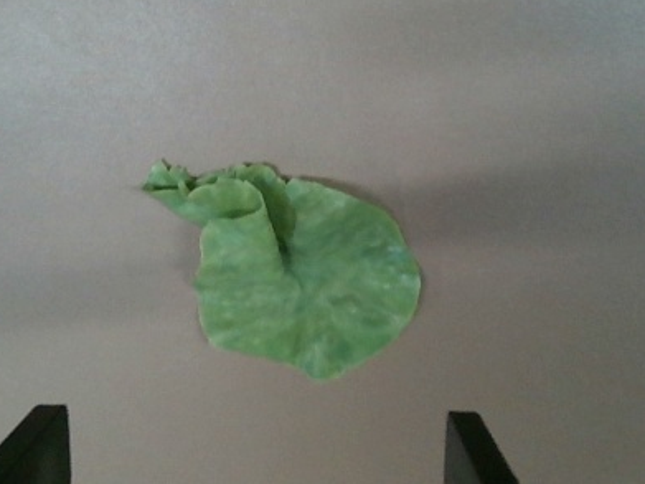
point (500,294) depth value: 34 cm
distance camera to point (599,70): 30 cm
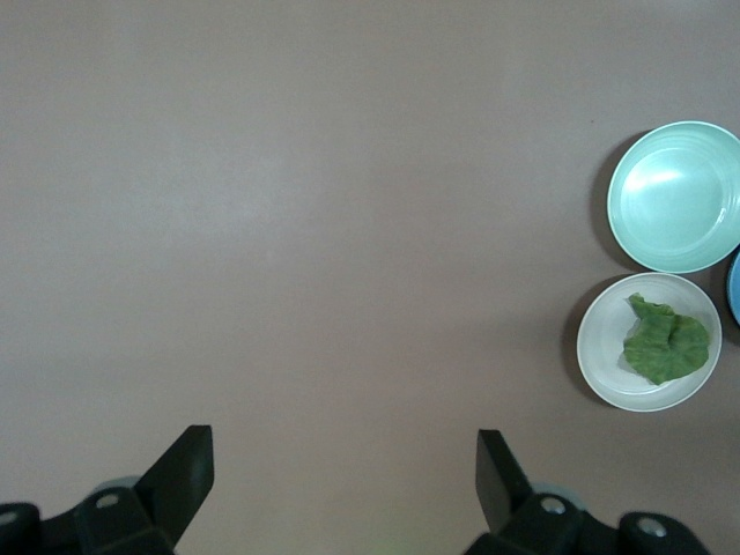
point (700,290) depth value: 60 cm
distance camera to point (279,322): 64 cm
